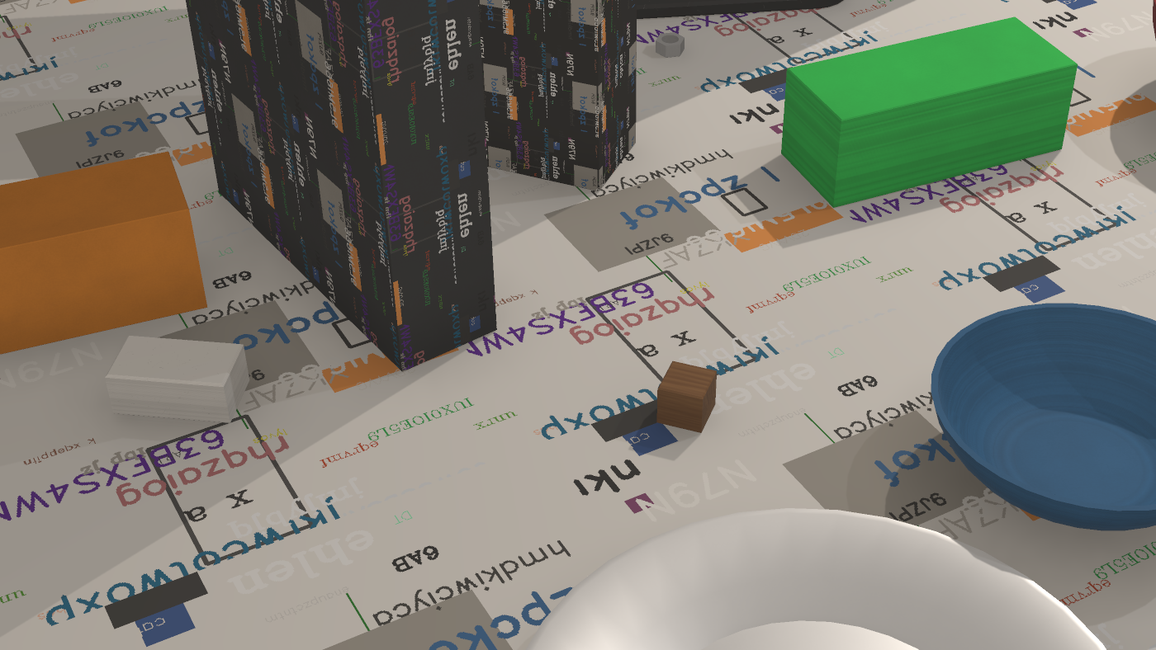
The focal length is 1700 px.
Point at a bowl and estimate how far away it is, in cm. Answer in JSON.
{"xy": [1056, 412], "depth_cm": 78.3}
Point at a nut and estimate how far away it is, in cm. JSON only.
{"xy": [670, 44], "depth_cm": 105.4}
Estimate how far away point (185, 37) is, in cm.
108.9
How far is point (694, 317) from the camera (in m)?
0.850
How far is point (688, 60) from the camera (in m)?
1.056
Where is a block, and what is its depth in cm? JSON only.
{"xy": [926, 110], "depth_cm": 90.9}
